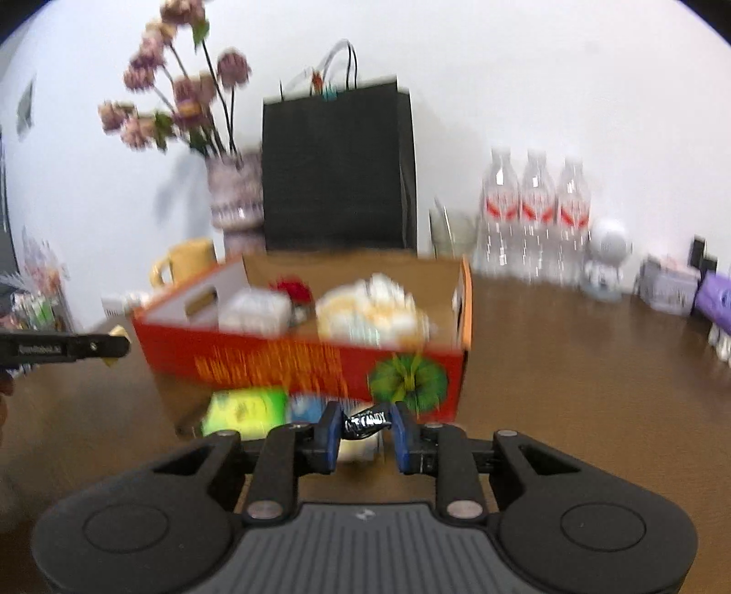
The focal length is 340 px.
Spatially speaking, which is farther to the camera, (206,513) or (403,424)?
(403,424)

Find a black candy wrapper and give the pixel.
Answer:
(366, 423)

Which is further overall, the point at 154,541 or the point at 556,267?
the point at 556,267

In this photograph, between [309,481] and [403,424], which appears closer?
[403,424]

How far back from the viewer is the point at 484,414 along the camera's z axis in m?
0.264

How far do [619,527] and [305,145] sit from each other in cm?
58.6

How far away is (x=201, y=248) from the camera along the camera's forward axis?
0.559 metres

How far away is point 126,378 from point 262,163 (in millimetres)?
451

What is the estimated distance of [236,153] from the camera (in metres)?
0.527

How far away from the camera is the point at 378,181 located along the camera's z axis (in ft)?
1.571

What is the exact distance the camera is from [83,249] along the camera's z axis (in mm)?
1002

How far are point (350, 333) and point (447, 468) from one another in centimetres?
21.4

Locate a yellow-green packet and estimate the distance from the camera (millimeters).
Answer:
(245, 409), 250 millimeters

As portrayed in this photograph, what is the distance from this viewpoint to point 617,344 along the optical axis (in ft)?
1.131

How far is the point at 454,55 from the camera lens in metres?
0.436

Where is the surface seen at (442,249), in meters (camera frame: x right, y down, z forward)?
(0.128, -0.134, 0.553)

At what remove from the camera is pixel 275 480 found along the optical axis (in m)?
0.065

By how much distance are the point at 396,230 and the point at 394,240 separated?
16 millimetres

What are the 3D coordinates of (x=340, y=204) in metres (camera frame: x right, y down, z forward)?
(-0.043, -0.199, 0.520)
